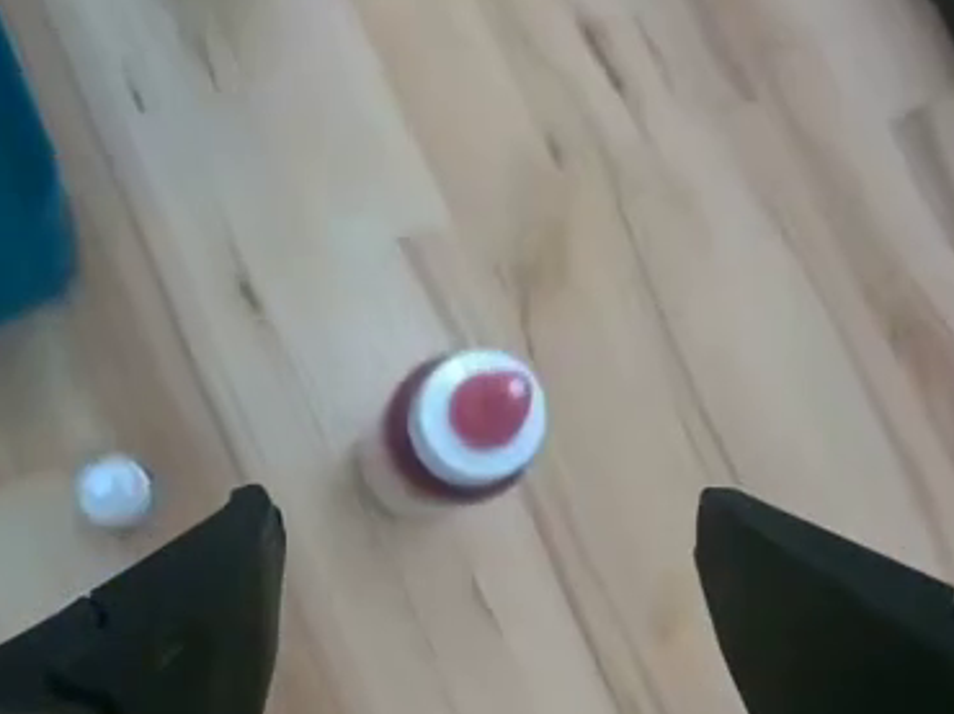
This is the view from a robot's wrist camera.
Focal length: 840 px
How far are the pincers' tips from the pink-capped bottle located at (452,447)? Round it. 6 centimetres
How far are you from the white cap located at (480,400)? Measure from the fingertips. Round it. 6 centimetres
